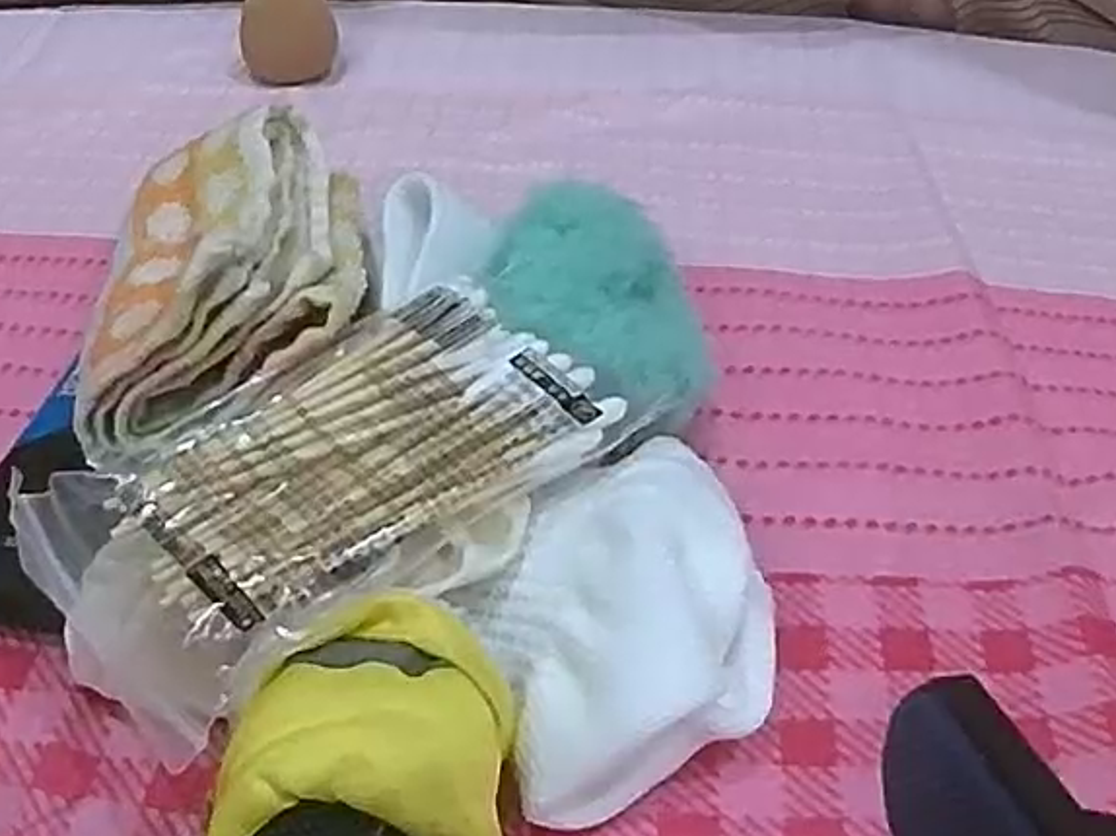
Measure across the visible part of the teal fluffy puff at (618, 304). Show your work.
Physical size ~ 6.8 cm
Opposite edges: (514, 216), (712, 384)
Size in the image = sqrt((712 - 514)**2 + (384 - 216)**2) = 260 px
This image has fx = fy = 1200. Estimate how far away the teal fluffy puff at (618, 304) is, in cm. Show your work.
Depth = focal length * physical size / size in the image = 1200 * 6.8 / 260 = 31.4 cm
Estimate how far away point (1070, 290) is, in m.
0.36
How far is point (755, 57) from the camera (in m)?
0.50
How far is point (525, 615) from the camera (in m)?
0.23
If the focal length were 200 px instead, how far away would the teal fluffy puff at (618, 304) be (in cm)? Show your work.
Depth = focal length * physical size / size in the image = 200 * 6.8 / 260 = 5.2 cm
